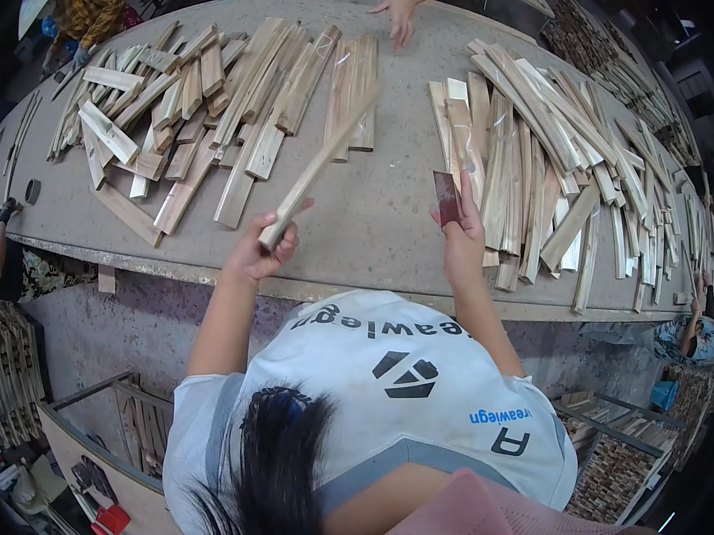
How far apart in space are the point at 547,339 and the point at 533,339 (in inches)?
5.45

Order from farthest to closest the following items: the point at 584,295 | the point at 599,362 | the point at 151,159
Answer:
the point at 599,362 → the point at 584,295 → the point at 151,159

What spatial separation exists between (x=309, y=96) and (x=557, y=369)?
2.140 metres

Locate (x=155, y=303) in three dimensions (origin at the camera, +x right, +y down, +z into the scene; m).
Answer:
(-1.146, 0.206, 1.250)

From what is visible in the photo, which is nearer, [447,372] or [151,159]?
[447,372]

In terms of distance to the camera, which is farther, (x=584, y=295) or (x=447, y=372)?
(x=584, y=295)

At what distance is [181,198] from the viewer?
46.2cm

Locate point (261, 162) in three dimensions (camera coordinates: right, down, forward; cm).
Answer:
(-18.2, -20.4, 48.0)

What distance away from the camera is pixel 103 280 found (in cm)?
57.4

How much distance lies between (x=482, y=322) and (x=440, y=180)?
0.210 m

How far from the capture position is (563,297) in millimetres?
555

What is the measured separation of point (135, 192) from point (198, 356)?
416mm

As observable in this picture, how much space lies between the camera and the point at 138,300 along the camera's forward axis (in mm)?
1242

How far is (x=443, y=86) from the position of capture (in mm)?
542

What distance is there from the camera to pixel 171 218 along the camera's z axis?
1.498 ft

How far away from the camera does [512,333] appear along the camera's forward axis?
1398 mm

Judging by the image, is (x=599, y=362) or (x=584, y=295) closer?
(x=584, y=295)

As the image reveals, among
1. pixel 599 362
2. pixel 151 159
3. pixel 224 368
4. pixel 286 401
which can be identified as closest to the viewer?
pixel 286 401

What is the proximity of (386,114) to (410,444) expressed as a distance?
591 millimetres

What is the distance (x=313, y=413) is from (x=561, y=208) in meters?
0.676

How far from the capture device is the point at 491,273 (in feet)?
1.758

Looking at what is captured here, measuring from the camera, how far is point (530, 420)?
0.190 m

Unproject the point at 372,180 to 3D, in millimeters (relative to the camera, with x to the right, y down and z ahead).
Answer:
(30, -172, 523)
